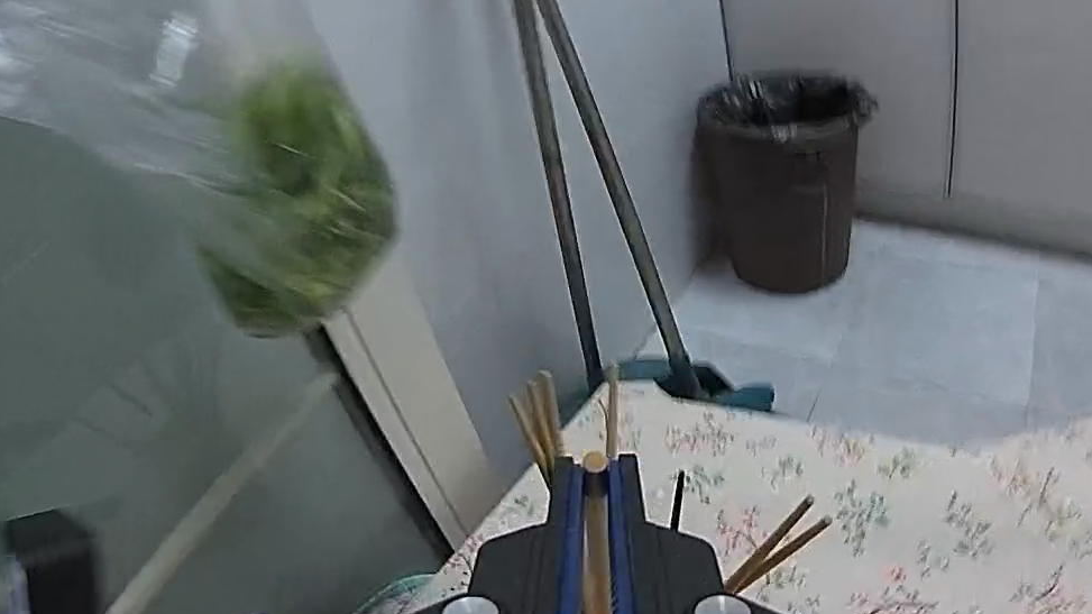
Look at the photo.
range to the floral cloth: 40 centimeters
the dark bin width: 22 centimeters
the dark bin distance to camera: 90 centimeters
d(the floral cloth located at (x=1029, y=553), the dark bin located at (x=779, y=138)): 65 centimeters
